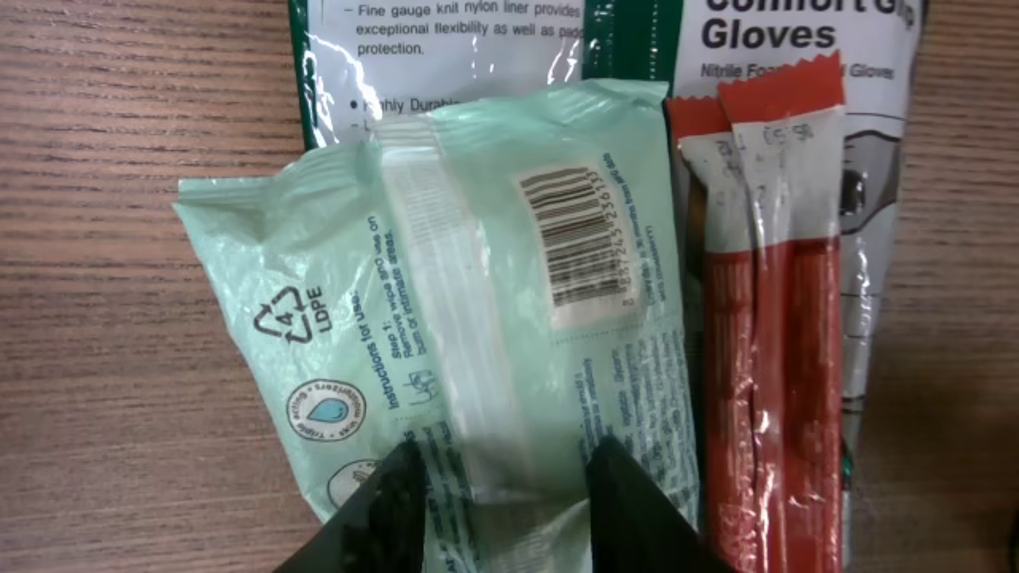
Query: If the barcode were nudged slightly to the left from the camera's view, would the barcode and the package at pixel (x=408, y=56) end up further apart or closer together?
Result: closer together
Query: Which edge should a side-to-side scan start from, right or left, if the package is meant to come after the barcode?
Result: right
